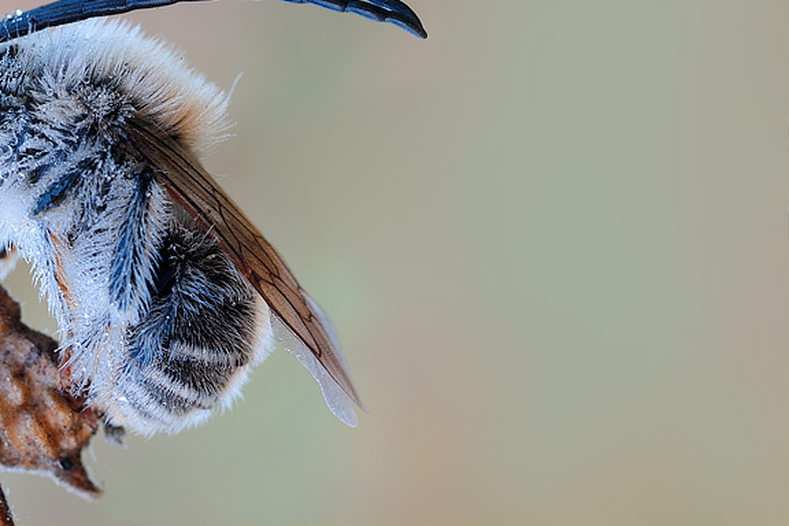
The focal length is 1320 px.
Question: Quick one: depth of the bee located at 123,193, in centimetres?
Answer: 3.2 centimetres or so.

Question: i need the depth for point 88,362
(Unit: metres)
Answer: Close to 0.032 metres.

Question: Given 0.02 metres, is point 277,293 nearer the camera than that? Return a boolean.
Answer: False

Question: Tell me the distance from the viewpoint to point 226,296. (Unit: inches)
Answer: 1.3 inches, roughly.

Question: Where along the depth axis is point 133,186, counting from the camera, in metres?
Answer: I'd say 0.032 metres.

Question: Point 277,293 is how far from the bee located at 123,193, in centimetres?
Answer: They're about 0.5 centimetres apart.

